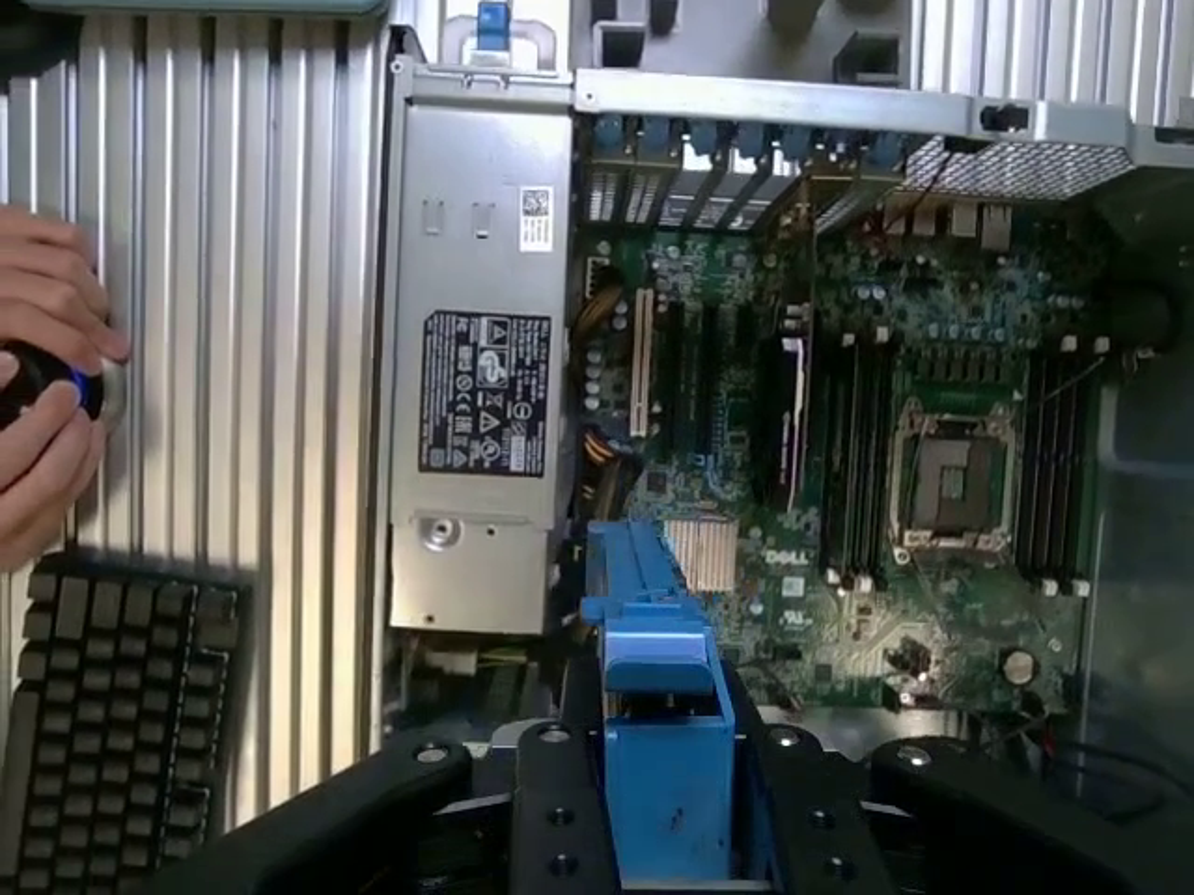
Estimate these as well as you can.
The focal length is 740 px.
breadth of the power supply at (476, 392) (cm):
7
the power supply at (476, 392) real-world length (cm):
22
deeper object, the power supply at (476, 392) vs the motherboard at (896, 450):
motherboard
